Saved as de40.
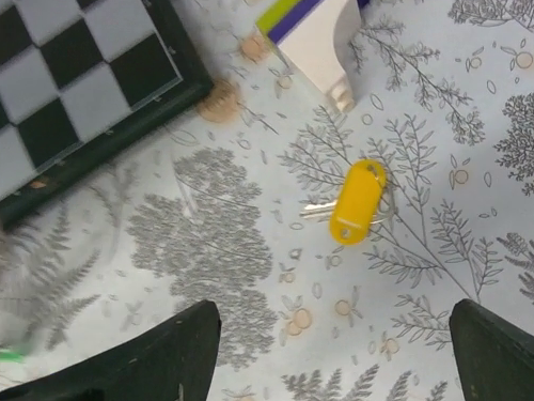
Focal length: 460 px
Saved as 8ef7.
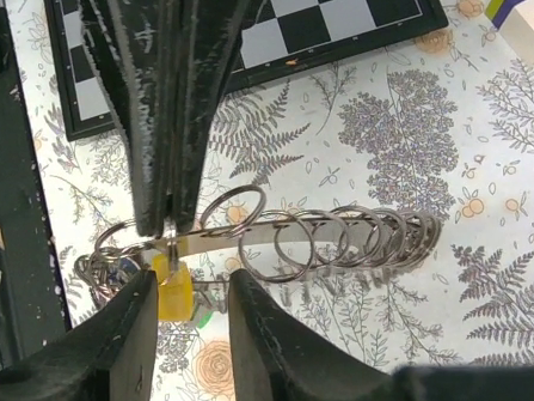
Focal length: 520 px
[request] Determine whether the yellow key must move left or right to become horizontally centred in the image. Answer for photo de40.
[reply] left
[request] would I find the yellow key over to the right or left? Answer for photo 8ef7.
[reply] left
